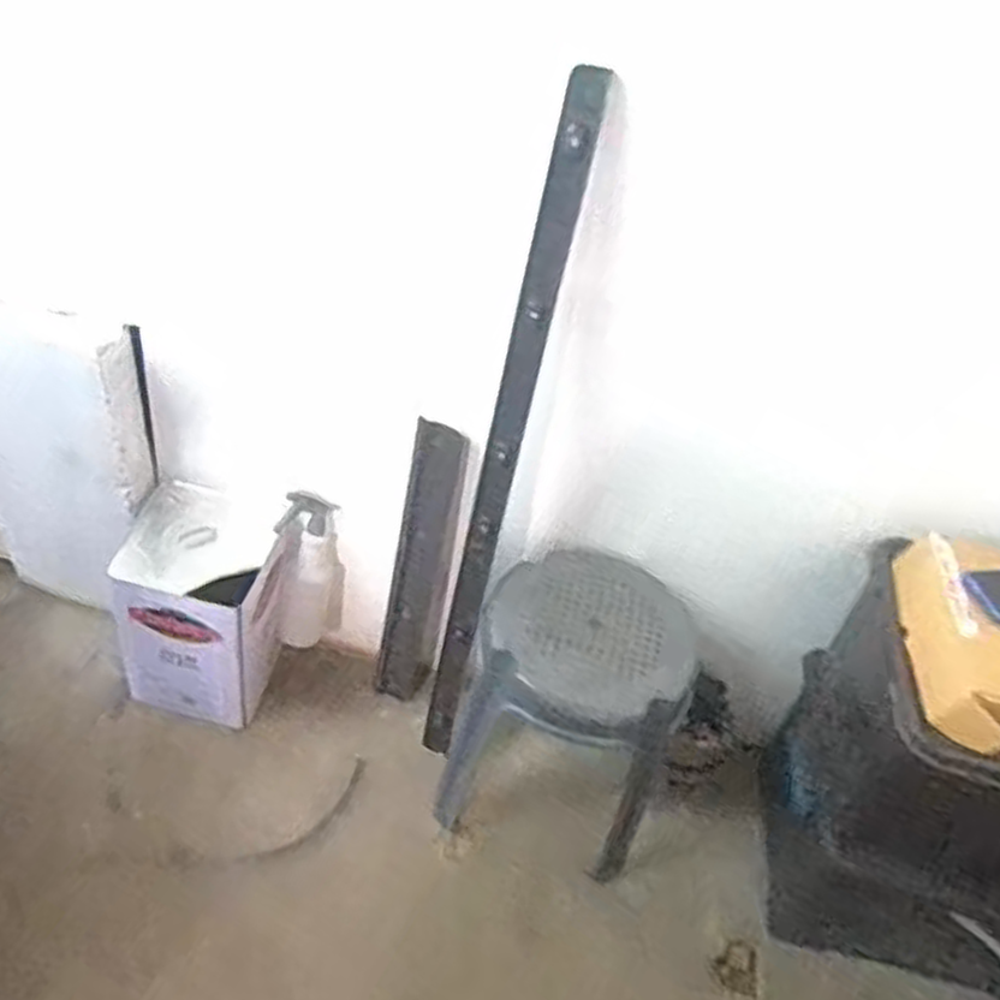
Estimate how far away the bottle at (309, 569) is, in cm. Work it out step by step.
Opposite edges: (315, 493), (310, 648)
True size ≈ 27.8 cm
Size in pixels = √((315 − 310)² + (648 − 493)²) = 155 px
Focal length ≈ 920 px
Distance = focal length × true size ÷ size in pixels = 920 × 27.8 ÷ 155 = 165.0 cm
